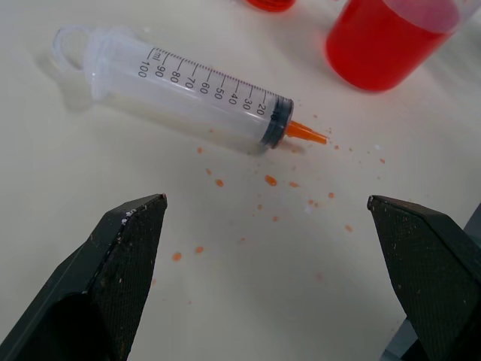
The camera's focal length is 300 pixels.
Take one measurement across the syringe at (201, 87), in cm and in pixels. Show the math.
True size: about 17.1 cm
Endpoints: (53, 48), (292, 112)
Size in the image = sqrt((292 - 53)^2 + (112 - 48)^2) = 247 px
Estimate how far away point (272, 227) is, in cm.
18.8
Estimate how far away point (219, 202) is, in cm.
18.7
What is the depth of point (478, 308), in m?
0.057
